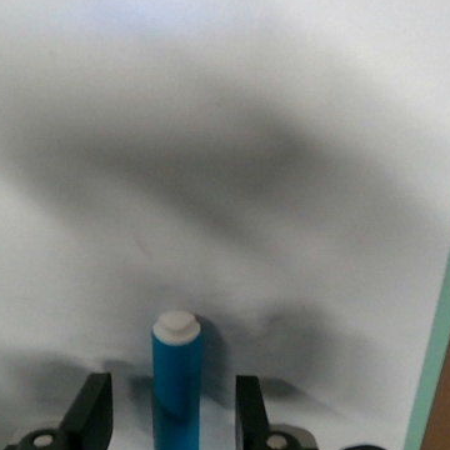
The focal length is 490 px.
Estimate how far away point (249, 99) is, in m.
0.14
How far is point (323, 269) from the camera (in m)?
0.15
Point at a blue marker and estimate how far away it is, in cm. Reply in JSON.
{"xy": [175, 331], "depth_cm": 15.0}
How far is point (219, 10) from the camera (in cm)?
13.3
